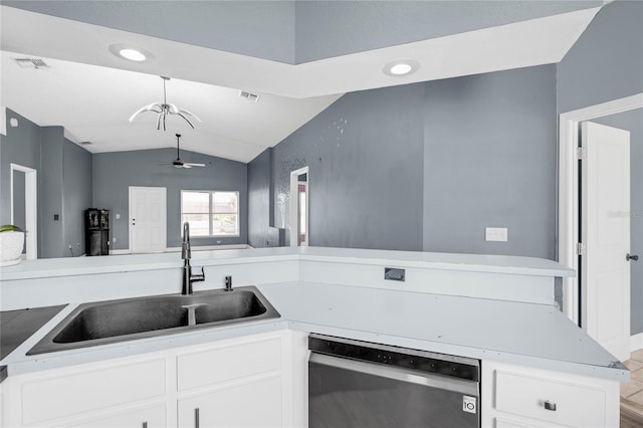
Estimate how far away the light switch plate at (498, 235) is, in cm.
269.5
